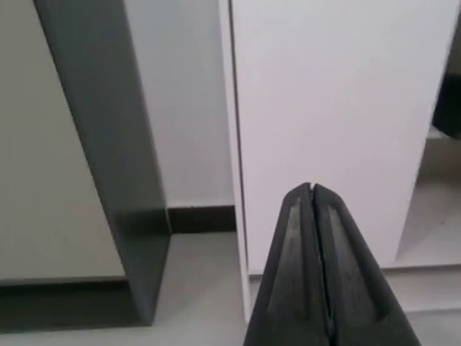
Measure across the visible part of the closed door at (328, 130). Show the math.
Actual size ≈ 22.3 cm
Opposite edges: (239, 130), (428, 130)
Apparent size = 428 - 239 = 189 px
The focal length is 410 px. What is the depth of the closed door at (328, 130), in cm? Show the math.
Depth = focal length · actual size / apparent size = 410 · 22.3 / 189 = 48.4 cm
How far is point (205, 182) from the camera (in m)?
0.813
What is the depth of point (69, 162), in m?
0.472
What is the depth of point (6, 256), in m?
0.561
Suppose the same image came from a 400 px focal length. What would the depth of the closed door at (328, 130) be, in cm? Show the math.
Depth = focal length · actual size / apparent size = 400 · 22.3 / 189 = 47.2 cm
